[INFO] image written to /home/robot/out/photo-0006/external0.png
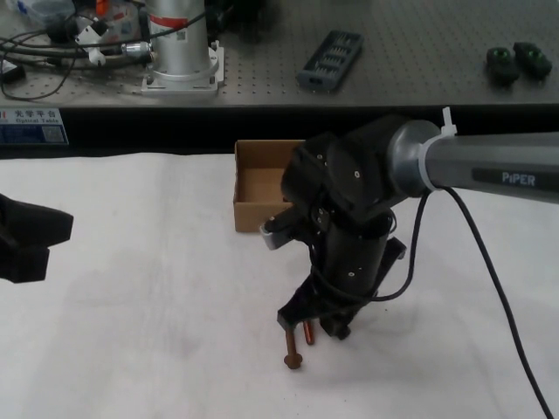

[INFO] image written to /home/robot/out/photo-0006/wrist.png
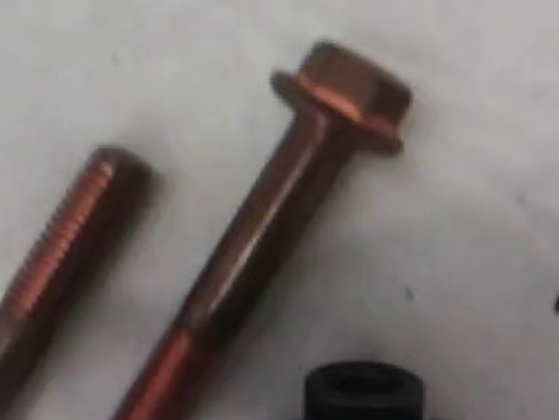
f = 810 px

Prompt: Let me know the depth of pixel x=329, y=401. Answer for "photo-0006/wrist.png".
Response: I'd estimate 10.7 cm.

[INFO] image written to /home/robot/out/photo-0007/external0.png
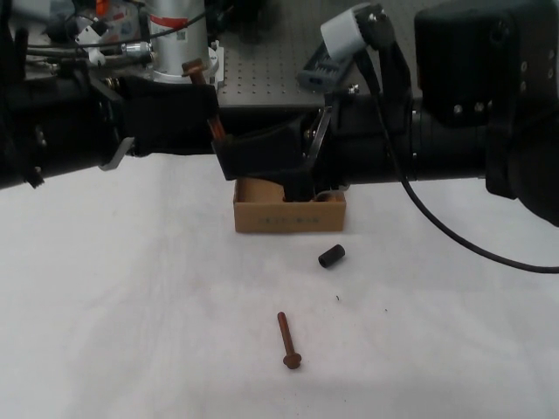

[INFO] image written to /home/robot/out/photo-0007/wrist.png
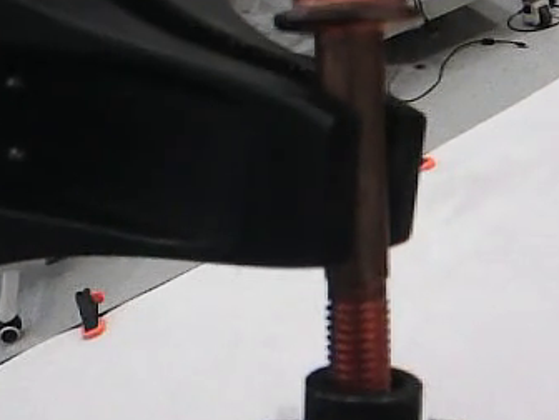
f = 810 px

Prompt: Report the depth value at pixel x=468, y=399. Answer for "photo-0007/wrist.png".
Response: About 45.7 cm from the camera.

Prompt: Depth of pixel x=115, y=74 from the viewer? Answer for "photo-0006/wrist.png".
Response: 12.2 cm from the camera.

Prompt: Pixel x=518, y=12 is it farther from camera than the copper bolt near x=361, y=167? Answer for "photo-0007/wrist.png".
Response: yes

